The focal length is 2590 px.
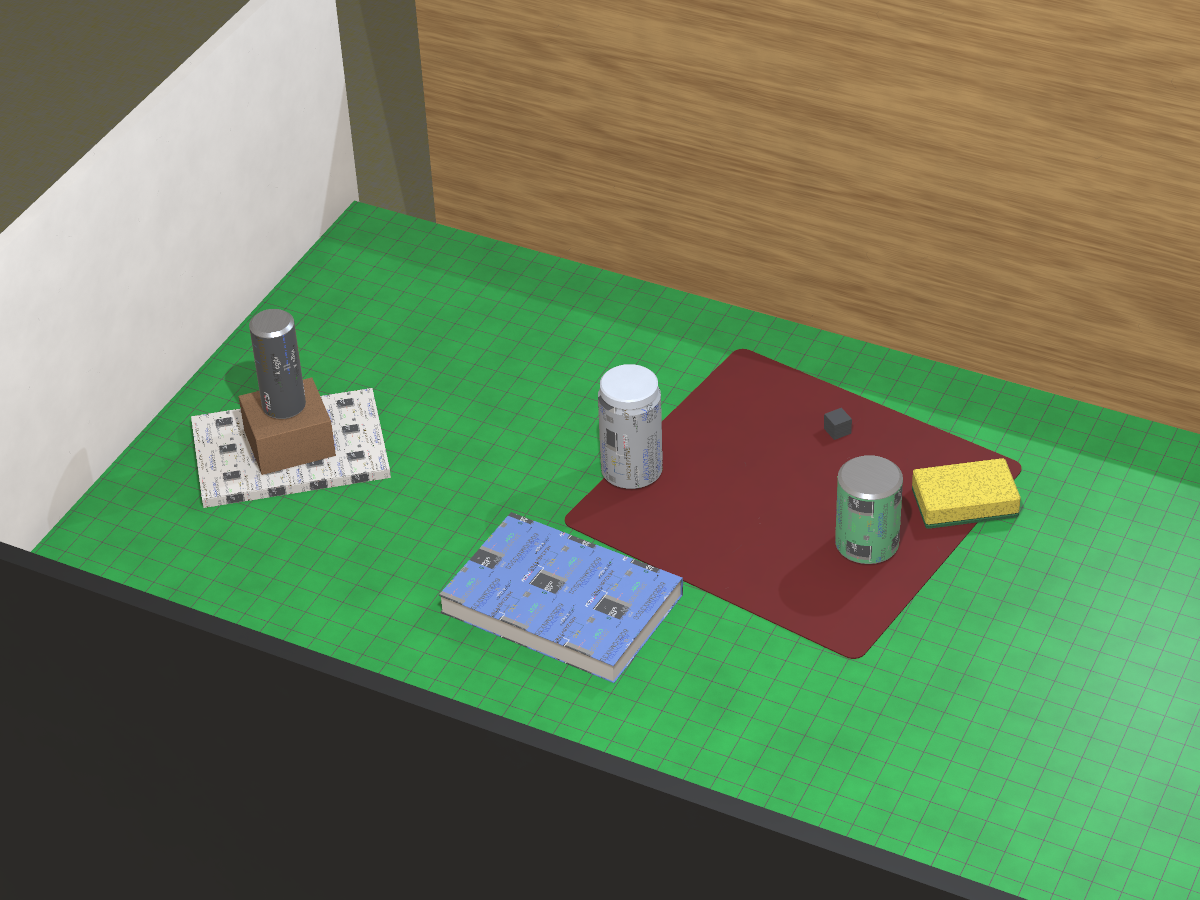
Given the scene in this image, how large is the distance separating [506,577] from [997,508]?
0.582 m

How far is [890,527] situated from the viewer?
2.967 m

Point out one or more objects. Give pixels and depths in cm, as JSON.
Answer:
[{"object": "jar", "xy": [630, 426], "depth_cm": 303.5}, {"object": "sponge", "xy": [965, 493], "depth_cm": 303.8}]

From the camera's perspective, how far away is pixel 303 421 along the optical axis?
10.221 feet

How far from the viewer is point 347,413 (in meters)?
3.212

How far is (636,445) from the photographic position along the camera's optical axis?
3.056 metres

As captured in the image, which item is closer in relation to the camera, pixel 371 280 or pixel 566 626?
pixel 566 626

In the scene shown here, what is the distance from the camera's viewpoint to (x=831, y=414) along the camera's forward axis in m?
3.161

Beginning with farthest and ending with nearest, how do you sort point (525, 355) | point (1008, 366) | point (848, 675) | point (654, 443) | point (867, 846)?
point (1008, 366) → point (525, 355) → point (654, 443) → point (848, 675) → point (867, 846)

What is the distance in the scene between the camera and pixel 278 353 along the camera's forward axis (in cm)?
304.8

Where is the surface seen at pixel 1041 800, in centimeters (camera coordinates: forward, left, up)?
(273.2, -46.5, -37.0)

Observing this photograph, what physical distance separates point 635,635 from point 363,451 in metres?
0.470

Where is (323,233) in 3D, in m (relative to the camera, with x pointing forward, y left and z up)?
(3.513, 0.375, 0.294)

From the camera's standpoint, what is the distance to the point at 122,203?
9.971 ft

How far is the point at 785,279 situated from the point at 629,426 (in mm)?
665

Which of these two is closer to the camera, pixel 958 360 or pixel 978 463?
pixel 978 463

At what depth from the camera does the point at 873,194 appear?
3459 mm

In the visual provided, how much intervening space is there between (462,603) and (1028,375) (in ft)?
3.246
